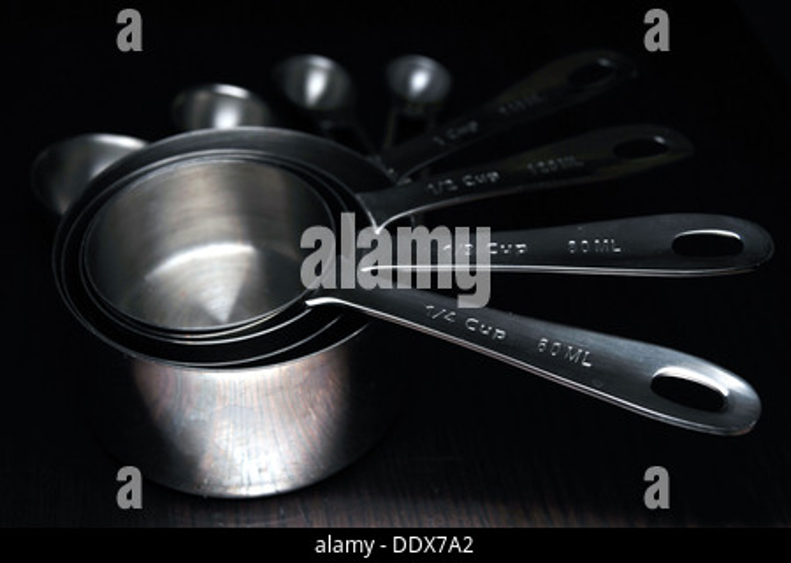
Input: What's the camera's distance to the nested measuring cup set?
Output: 37.8 cm
Input: Tell which is farther away: the measuring cup handle at <572, 359> or the spot at pixel <645, 189>.
Output: the spot at pixel <645, 189>
Input: How far apart, point to point, are the measuring cup handle at <572, 359> and the nested measuring cup set at <324, 347>?
Output: 5.8 cm
Input: I'm wondering how far the hole in handle at <688, 389> is from the spot at pixel <589, 451>.
Output: 3.0 cm
Input: please estimate depth for the hole in handle at <688, 389>
Output: 41.0 cm
Input: Could you work out the distance between the spot at pixel <645, 189> and the spot at pixel <776, 201>?
Output: 3.8 cm
Input: Report the depth value at the spot at pixel <589, 451>.
Output: 40.5 cm
